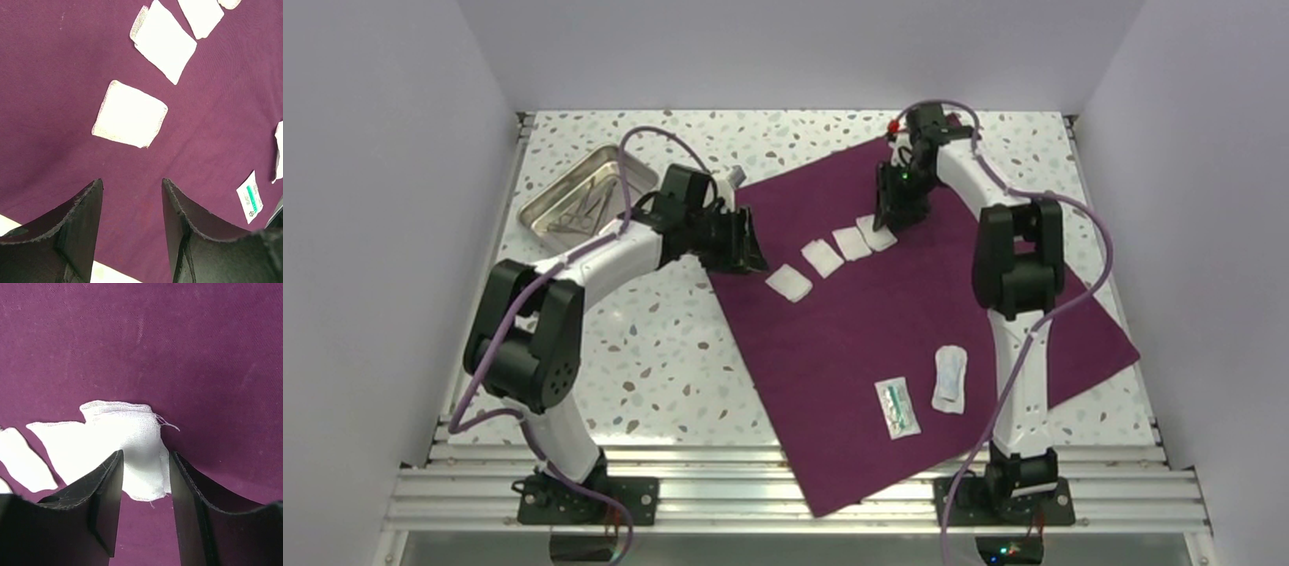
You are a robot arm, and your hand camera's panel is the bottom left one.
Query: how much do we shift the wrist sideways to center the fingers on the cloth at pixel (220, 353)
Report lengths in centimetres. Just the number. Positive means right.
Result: 3.4
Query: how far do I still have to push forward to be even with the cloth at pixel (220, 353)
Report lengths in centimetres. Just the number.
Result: 1.2
